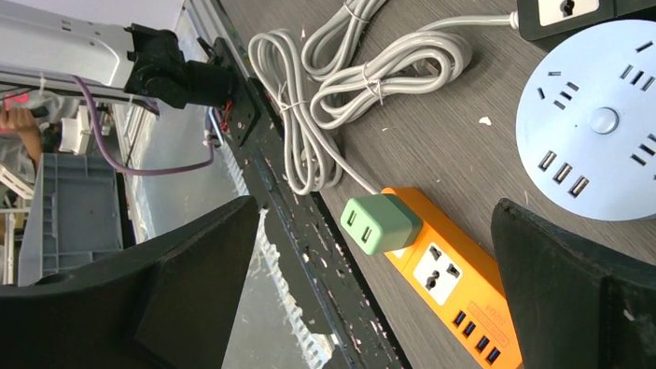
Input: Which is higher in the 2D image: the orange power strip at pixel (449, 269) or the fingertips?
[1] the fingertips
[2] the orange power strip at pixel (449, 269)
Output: [1]
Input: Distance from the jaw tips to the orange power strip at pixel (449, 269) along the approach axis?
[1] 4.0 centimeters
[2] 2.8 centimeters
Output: [1]
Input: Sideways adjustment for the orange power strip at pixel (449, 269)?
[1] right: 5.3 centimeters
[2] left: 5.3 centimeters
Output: [1]
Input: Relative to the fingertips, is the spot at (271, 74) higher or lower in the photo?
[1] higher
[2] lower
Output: [1]
